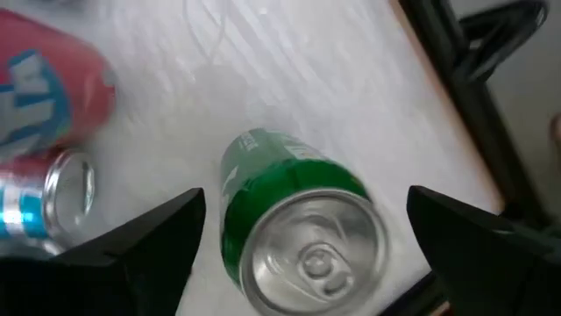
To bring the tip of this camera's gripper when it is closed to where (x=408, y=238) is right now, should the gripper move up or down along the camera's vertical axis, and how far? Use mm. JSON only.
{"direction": "down", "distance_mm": 55}

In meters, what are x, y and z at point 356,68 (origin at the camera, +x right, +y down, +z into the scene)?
(0.060, -0.069, 0.221)

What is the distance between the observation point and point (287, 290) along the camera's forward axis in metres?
0.10

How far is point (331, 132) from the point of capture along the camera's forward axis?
227 mm

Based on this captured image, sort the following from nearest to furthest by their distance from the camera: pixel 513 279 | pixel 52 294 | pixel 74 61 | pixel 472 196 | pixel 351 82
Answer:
pixel 52 294 < pixel 513 279 < pixel 74 61 < pixel 351 82 < pixel 472 196

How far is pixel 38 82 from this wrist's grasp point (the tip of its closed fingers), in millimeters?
115

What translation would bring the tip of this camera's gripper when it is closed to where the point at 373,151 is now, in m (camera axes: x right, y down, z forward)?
(0.068, -0.024, 0.127)

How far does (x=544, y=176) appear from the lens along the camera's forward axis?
0.866ft

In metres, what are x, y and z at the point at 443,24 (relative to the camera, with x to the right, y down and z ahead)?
(0.124, -0.101, 0.213)

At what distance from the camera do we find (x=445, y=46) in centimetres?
21.6

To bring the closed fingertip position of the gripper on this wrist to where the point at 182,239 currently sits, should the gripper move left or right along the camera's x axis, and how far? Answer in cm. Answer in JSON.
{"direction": "left", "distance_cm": 3.9}

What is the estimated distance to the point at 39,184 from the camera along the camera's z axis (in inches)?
5.80

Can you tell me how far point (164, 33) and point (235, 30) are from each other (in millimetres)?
48

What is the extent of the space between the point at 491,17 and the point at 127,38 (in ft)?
0.89

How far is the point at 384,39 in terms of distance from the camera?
220 mm

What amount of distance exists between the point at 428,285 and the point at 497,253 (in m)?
0.24

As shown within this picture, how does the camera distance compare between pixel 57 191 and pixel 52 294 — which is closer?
pixel 52 294

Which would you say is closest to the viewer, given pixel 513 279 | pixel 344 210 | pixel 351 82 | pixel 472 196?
pixel 513 279

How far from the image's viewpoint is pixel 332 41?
213mm

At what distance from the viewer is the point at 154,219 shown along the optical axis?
7.7cm

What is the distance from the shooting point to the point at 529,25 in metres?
0.20

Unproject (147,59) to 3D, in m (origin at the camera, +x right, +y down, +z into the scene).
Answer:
(-0.089, -0.067, 0.192)

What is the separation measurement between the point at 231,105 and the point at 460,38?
18.1cm

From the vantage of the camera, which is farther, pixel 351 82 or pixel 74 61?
pixel 351 82

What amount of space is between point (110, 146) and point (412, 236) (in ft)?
0.85

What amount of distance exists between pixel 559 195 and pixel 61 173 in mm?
410

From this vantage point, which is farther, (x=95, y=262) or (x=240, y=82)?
(x=240, y=82)
